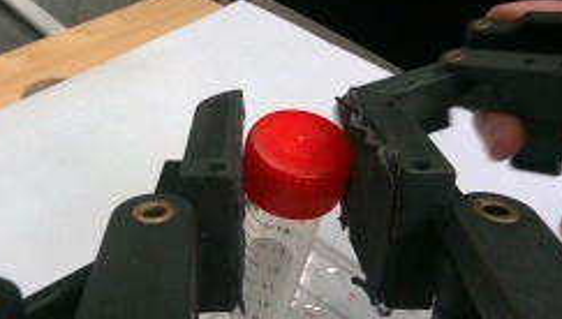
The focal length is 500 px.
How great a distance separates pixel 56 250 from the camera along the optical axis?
1.011ft

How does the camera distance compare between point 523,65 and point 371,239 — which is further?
point 523,65

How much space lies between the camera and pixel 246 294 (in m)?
0.107

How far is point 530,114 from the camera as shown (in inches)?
6.72

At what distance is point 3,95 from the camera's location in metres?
0.427

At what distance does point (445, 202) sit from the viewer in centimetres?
7.4

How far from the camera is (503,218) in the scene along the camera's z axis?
0.234 feet

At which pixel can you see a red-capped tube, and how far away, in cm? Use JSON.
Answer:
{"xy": [274, 243], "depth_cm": 9.7}

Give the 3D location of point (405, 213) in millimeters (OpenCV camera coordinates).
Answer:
(18, 8, 74)

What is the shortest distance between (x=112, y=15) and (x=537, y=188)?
45.7cm

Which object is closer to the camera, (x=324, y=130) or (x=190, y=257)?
(x=190, y=257)

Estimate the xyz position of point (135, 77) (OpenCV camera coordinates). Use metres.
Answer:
(-0.132, -0.074, 0.442)

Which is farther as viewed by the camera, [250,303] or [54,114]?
[54,114]

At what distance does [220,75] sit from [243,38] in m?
0.073

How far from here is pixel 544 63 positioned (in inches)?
6.59

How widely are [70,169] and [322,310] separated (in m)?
0.218

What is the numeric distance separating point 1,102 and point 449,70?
0.389m

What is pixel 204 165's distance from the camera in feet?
0.245
